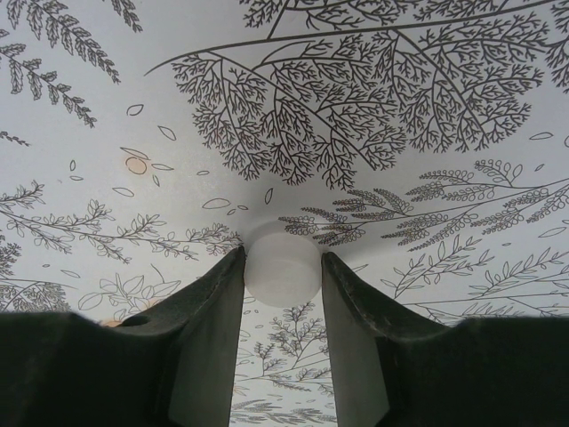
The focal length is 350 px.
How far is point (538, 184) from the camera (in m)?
0.12
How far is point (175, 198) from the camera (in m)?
0.14
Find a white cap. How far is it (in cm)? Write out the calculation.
Pixel: (283, 269)
Edges: (282, 232), (282, 307)
Size in the image = 307 - 232 = 75 px
Actual size ≈ 3.2 cm
Distance = focal length · actual size / size in the image = 350 · 3.2 / 75 = 14.9 cm
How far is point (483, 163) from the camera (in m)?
0.12
